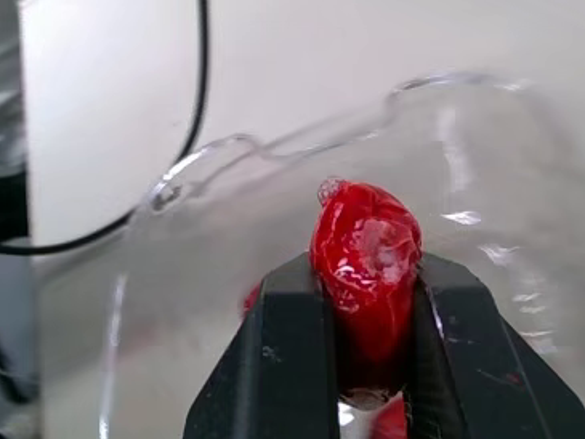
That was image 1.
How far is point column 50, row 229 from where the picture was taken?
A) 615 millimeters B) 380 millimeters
B)
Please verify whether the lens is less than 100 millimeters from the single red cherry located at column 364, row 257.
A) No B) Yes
B)
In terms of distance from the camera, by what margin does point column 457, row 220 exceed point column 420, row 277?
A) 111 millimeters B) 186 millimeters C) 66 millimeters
B)
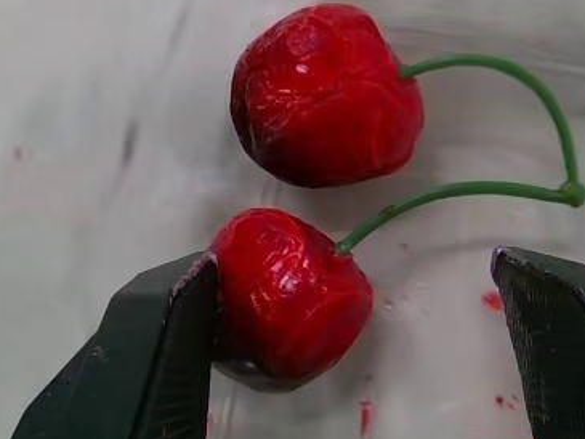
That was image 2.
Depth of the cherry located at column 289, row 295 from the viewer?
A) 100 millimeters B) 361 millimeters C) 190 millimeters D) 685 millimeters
A)
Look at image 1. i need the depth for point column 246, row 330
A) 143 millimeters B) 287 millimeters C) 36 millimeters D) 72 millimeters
D)
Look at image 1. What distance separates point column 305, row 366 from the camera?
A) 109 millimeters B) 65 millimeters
B)
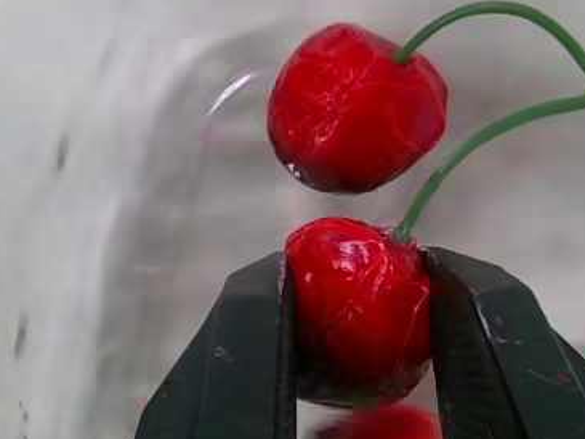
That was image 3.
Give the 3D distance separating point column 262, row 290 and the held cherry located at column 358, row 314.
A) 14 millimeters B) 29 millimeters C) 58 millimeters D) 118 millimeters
A)
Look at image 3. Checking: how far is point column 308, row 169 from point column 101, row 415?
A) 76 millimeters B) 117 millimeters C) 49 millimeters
A)
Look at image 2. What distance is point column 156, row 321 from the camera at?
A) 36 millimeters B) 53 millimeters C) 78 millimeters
C)
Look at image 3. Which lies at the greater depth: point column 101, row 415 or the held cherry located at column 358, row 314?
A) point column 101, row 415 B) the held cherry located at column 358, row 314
A)
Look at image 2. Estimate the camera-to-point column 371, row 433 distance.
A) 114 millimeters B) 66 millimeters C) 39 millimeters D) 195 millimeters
A)
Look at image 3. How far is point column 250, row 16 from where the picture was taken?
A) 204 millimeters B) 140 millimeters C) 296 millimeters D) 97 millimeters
B)
